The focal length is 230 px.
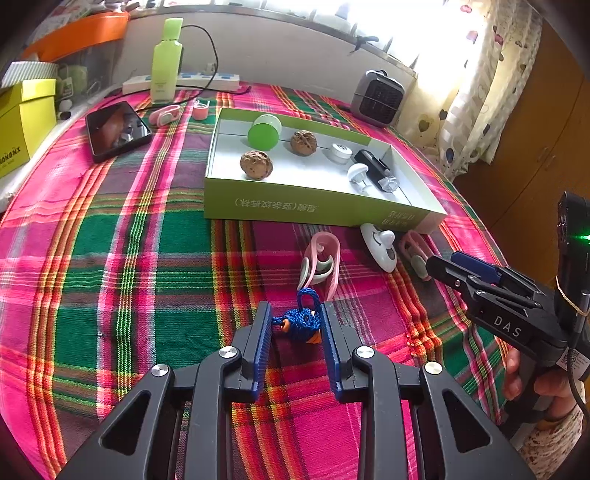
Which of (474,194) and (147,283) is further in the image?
(474,194)

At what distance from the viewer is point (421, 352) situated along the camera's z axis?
13.8 centimetres

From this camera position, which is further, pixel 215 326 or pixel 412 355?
pixel 412 355

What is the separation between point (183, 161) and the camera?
0.19m

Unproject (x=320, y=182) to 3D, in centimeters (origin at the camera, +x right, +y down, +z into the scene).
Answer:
(2.7, -7.1, 22.5)

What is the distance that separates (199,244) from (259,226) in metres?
0.05

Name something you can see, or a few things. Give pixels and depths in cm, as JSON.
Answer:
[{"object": "blue knitted toy", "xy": [301, 323], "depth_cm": 11.5}]

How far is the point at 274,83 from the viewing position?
52.8cm

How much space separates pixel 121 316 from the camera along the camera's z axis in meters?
0.10

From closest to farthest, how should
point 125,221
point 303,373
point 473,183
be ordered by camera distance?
point 303,373 < point 125,221 < point 473,183

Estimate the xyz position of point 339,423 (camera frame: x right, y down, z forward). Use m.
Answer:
(0.025, 0.096, 0.098)

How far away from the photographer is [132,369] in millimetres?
84

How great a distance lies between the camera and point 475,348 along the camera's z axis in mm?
154

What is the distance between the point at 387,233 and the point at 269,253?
90 mm

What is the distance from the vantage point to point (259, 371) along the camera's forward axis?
0.07 metres

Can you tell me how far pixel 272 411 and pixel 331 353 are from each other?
0.05 m

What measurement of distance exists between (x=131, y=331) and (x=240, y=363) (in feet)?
0.24

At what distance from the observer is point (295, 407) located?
10.0 centimetres
